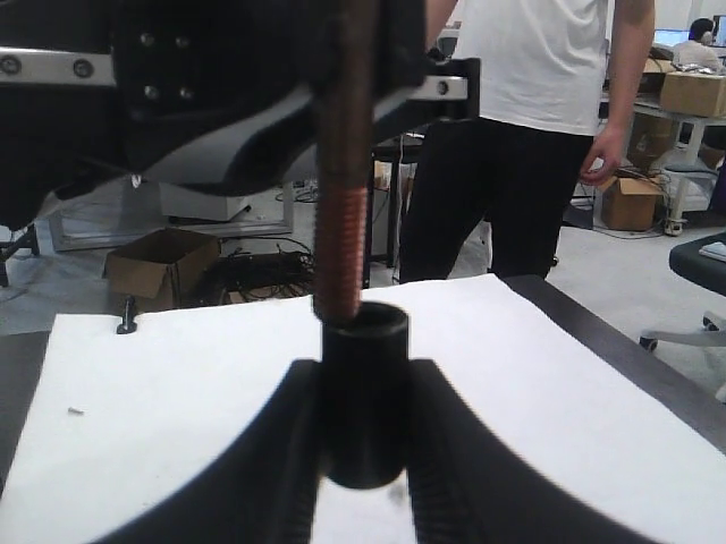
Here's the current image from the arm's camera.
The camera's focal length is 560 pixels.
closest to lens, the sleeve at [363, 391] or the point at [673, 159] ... sleeve at [363, 391]
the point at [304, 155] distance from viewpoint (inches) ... 5.8
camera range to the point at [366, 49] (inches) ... 3.7
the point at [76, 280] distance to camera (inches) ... 93.8
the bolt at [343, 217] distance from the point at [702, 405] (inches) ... 23.8
